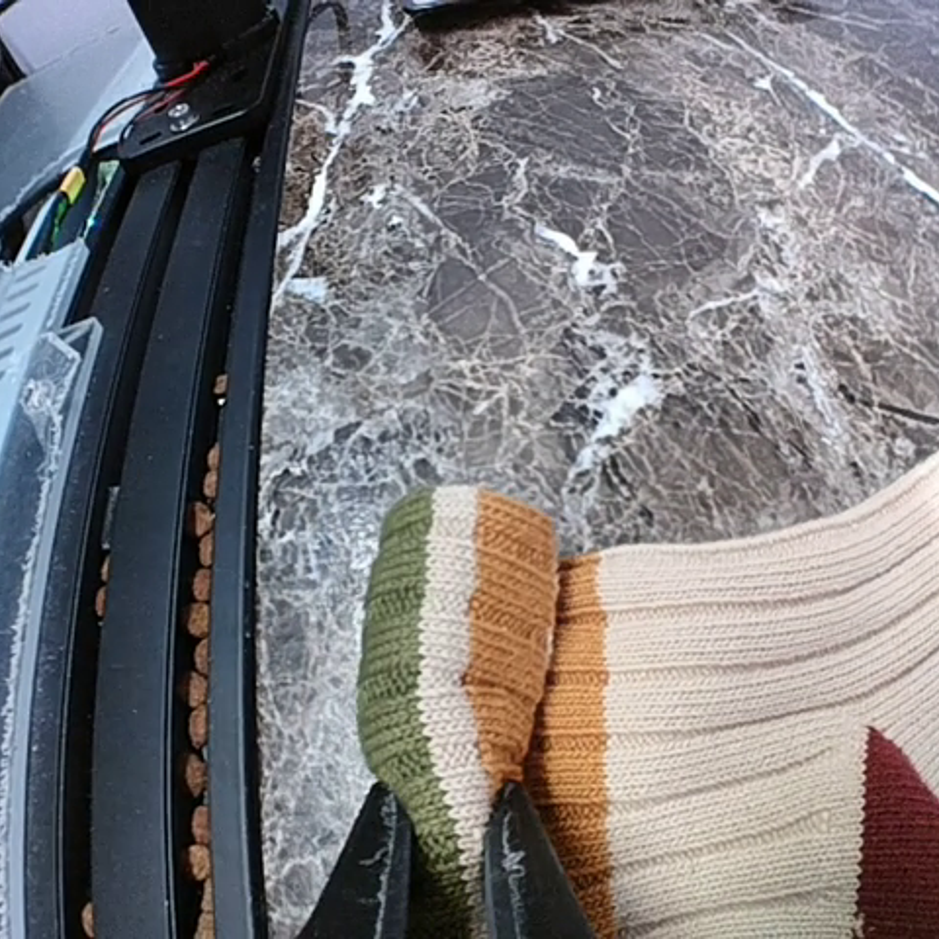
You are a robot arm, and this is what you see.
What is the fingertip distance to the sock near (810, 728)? 59mm.
